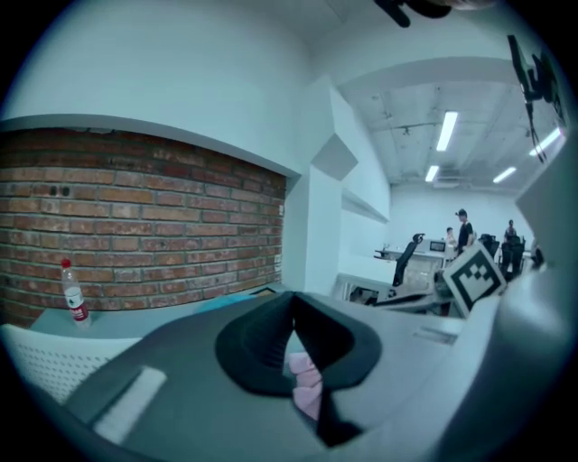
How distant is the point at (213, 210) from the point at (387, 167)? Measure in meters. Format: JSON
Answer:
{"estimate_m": 4.510}
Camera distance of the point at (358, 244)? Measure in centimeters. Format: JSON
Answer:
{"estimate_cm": 192.3}
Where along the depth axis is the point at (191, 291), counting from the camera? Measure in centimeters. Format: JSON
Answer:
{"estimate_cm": 48.3}
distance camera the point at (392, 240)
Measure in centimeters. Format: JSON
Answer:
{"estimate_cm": 386.0}
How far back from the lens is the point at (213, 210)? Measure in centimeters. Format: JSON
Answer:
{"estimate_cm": 55.6}
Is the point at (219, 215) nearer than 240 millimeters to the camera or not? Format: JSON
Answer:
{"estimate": false}
